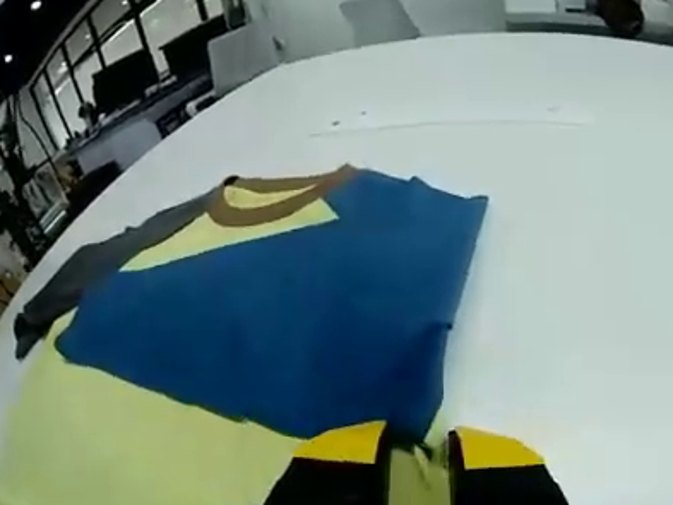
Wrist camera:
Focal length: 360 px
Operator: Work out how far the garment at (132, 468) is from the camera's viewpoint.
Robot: approximately 137 millimeters
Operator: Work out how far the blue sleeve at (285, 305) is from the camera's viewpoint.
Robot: approximately 187 millimeters
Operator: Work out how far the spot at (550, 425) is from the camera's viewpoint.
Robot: approximately 102 millimeters
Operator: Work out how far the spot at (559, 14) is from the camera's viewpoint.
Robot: approximately 1246 millimeters
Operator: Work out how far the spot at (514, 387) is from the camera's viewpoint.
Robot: approximately 118 millimeters
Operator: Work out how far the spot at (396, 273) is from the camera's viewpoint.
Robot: approximately 175 millimeters
